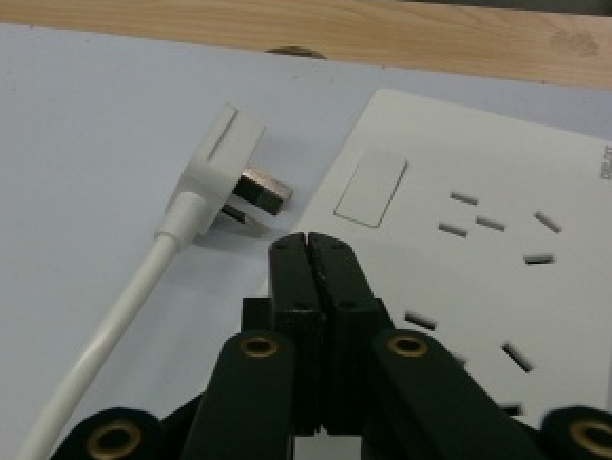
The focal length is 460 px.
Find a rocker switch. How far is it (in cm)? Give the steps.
Location: (370, 186)
Endpoints: (353, 177), (390, 196)
Apparent size = √((390 - 353)² + (196 - 177)²) = 42 px
True size ≈ 1.3 cm
Distance = focal length · true size / apparent size = 460 · 1.3 / 42 = 14.2 cm
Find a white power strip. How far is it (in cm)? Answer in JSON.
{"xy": [496, 252], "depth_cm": 12.6}
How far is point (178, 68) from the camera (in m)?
0.231
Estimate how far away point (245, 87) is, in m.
0.218
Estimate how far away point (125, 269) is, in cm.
16.3
